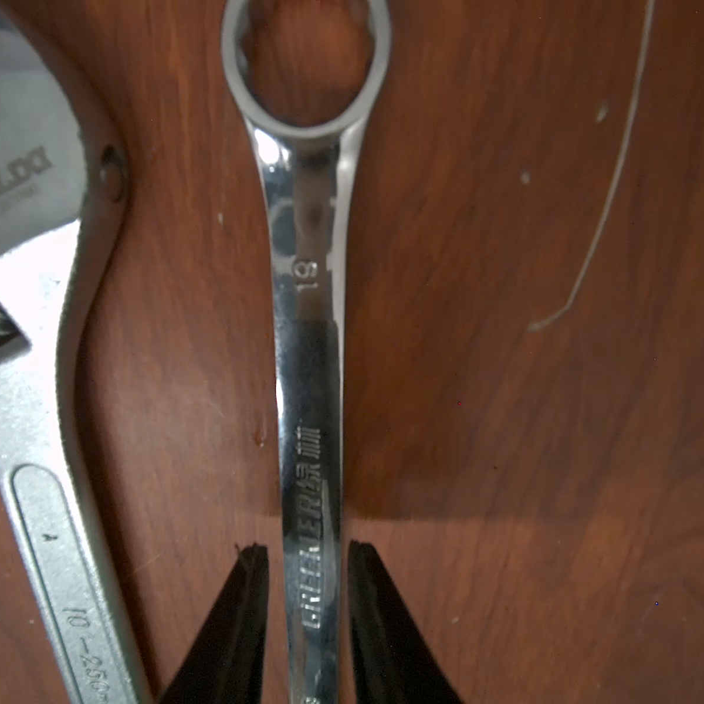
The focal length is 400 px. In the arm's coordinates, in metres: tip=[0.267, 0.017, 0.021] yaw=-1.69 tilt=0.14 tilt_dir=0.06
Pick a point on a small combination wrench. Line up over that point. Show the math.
Small combination wrench: at (308, 366)
Where the gripper would land: (319, 573)
Error right in the image ≈ -0.003 m
Error up in the image ≈ 0.049 m
Image right, in the arm's axes = (cos(yaw), sin(yaw)) = (cos(-1.69), sin(-1.69)) = (-0.119, -0.993)
Image up, in the arm's axes = (-sin(yaw), cos(yaw)) = (0.993, -0.119)
Move = error right × image right + error up × image up = -0.003 × (-0.119, -0.993) + 0.049 × (0.993, -0.119) = (0.049, -0.003) m
Goal = tip + move = (0.267, 0.017) + (0.049, -0.003) = (0.316, 0.014) m
Distance to move = √(0.049² + (-0.003)²) = 0.049 m
Lined up to begin with (within 0.02 m)? 0.049 ≥ 0.02, so no
